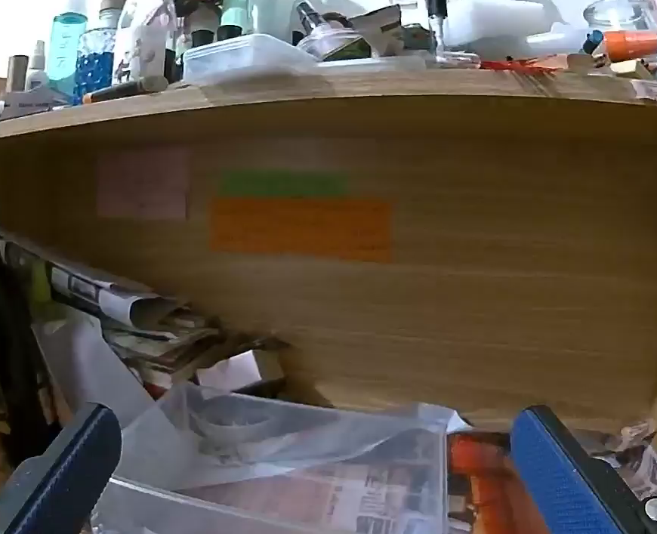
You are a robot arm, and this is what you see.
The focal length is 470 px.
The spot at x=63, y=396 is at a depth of 40.0 centimetres.
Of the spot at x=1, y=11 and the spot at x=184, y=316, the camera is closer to the spot at x=184, y=316.
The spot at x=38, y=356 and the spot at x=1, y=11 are 67.3 centimetres apart.
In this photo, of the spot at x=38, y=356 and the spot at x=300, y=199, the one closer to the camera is the spot at x=38, y=356.
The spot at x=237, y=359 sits 46.5 centimetres from the camera.
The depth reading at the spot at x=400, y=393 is 49.8 centimetres.
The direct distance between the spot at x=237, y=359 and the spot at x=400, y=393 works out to 18.2 centimetres.
